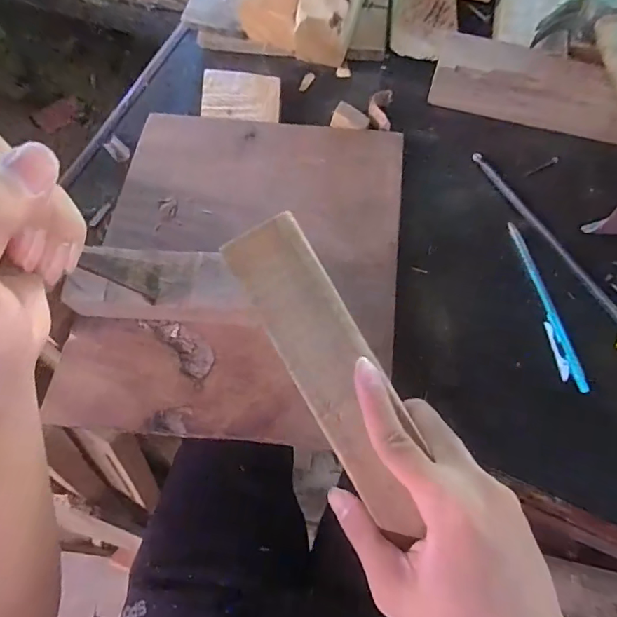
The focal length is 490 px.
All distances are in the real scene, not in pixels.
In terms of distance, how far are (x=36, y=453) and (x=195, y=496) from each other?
0.874 ft

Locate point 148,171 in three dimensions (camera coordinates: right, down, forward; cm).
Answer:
(-12.8, -11.0, 38.9)

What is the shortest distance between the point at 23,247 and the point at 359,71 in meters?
0.379

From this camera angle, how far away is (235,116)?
421 mm

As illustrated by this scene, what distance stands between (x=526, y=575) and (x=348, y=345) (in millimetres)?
148

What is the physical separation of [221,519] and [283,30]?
1.534 feet

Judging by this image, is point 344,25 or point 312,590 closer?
point 344,25

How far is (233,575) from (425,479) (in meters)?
0.302

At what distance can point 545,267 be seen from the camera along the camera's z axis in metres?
0.380

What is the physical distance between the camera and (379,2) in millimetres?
472

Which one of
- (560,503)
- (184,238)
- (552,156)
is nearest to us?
(560,503)

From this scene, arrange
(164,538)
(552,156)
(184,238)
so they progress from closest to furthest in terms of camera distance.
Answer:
(184,238) < (552,156) < (164,538)

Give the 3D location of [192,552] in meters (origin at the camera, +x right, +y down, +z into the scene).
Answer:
(-0.110, 0.230, 0.459)

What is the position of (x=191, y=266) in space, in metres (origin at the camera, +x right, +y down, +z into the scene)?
(-0.080, -0.029, 0.331)

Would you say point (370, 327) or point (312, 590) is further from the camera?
point (312, 590)

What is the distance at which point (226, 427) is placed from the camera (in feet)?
1.058

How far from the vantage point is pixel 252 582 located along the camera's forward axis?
45.7 cm

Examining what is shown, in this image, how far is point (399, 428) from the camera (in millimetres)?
258

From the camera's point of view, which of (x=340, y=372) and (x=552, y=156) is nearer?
(x=340, y=372)

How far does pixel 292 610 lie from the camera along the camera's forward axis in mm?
445

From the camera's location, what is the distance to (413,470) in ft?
0.798

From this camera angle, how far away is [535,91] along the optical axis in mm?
402

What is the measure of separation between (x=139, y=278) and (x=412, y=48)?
1.061ft
